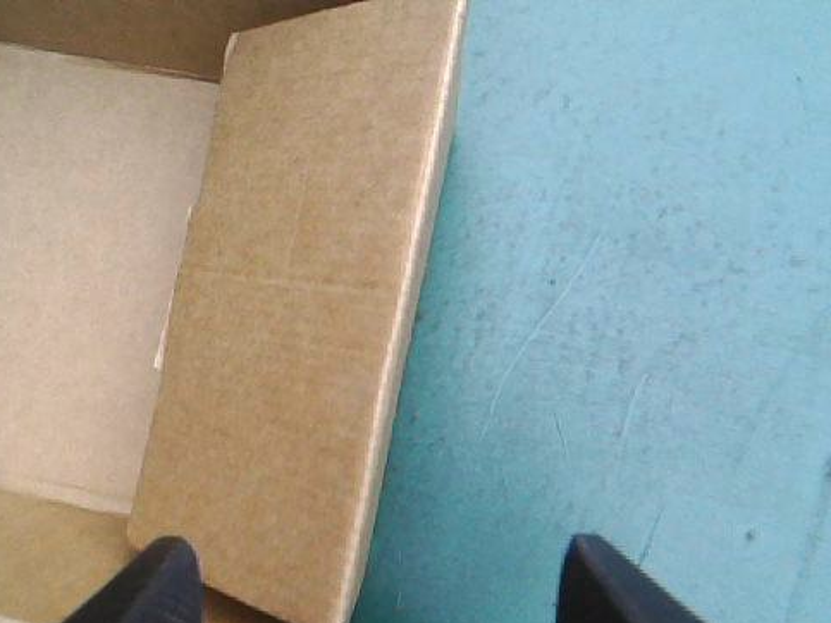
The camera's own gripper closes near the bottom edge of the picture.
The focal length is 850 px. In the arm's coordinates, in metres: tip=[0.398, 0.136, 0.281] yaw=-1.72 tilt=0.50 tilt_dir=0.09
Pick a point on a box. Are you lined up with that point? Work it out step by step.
Box: at (7, 443)
Going straight down, the gripper lands at: (431, 525)
Gap right in the image ≈ -0.167 m
Gap up in the image ≈ 0.028 m
Image right, in the arm's axes = (cos(yaw), sin(yaw)) = (cos(-1.72), sin(-1.72)) = (-0.149, -0.989)
Image up, in the arm's axes = (-sin(yaw), cos(yaw)) = (0.989, -0.149)
Move = gap right × image right + gap up × image up = -0.167 × (-0.149, -0.989) + 0.028 × (0.989, -0.149) = (0.053, 0.161) m
Goal = tip + move = (0.398, 0.136) + (0.053, 0.161) = (0.451, 0.297) m
Length of the move = √(0.053² + 0.161²) = 0.169 m
Lined up (within 0.02 m)? 0.169 ≥ 0.02, so no
